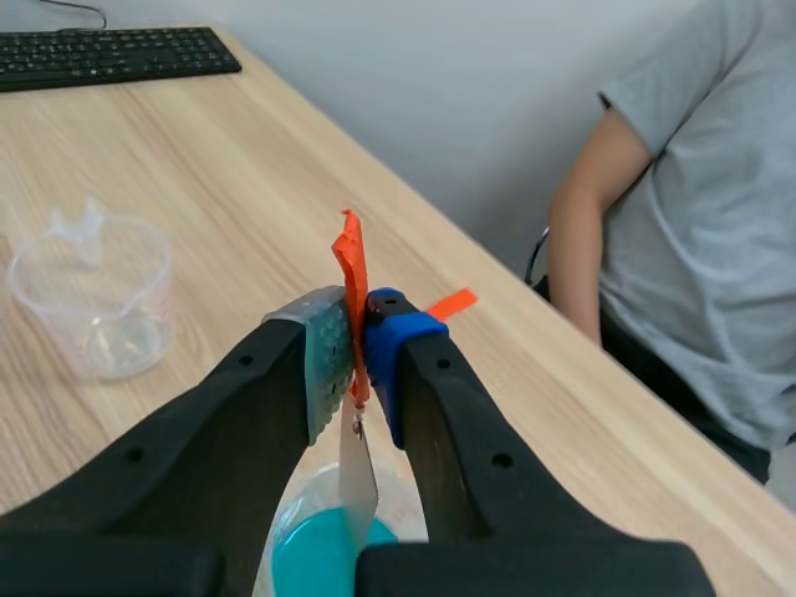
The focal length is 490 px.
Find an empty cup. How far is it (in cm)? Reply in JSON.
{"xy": [93, 296], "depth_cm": 39.1}
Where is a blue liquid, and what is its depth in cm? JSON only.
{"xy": [326, 557], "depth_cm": 27.7}
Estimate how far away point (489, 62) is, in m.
0.820
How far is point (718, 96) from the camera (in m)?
0.636
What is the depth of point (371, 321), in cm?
11.8
